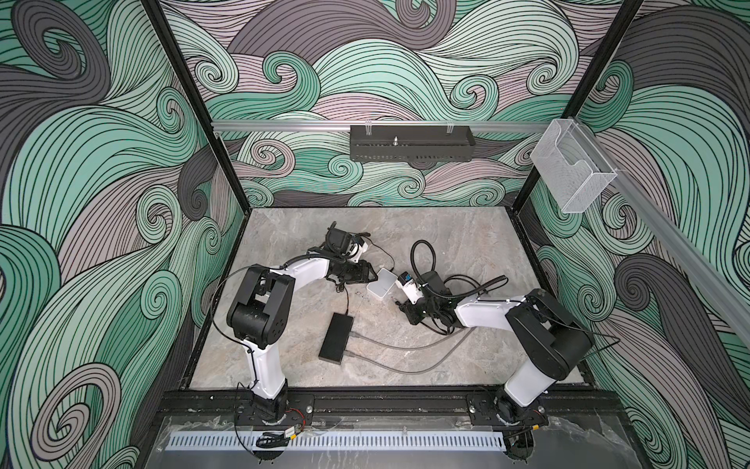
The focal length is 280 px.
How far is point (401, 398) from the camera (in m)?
0.781
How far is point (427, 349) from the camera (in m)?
0.858
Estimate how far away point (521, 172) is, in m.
1.174
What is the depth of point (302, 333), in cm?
88.8
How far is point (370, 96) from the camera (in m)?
0.921
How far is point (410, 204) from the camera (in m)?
1.285
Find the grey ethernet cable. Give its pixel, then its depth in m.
(355, 334), 0.873 m
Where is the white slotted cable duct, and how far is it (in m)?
(176, 440), 0.704 m
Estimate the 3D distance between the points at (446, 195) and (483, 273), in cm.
38.7
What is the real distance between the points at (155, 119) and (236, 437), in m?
0.846
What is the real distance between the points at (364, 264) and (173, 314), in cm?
56.9
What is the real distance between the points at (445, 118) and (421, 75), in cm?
17.3
